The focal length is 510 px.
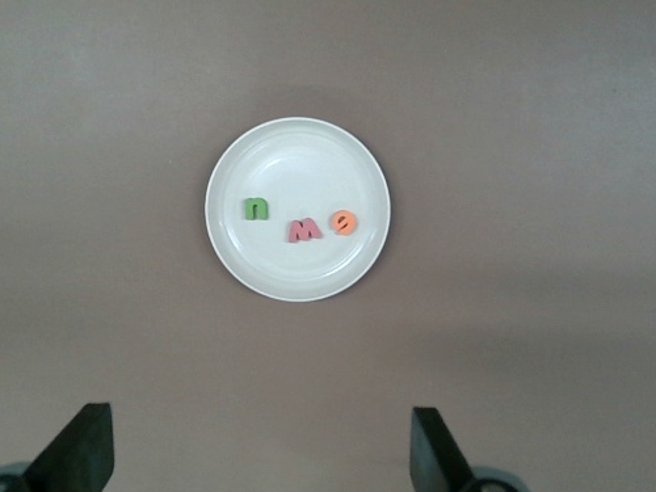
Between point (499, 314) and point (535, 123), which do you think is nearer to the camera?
point (535, 123)

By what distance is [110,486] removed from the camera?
2.076 ft

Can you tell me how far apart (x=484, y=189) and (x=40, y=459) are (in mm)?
516

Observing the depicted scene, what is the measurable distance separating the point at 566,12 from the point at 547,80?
6.9cm

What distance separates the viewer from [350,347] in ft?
1.948

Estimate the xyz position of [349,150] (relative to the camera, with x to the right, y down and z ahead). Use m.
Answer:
(0.023, -0.102, 0.538)

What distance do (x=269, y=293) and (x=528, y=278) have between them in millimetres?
288

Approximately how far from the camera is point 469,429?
2.003 ft

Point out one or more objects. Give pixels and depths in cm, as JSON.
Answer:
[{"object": "beige plate", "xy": [297, 158], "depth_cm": 54.9}]

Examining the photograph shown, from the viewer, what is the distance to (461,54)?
533 millimetres

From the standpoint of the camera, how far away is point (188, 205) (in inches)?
22.26

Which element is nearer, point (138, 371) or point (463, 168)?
point (463, 168)

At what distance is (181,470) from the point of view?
0.627 metres

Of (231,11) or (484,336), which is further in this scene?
(484,336)

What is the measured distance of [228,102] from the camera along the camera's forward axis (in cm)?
54.4

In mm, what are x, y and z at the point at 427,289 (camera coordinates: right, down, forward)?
(111, 48, 580)

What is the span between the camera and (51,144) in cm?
55.3

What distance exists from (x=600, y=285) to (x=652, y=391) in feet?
0.466
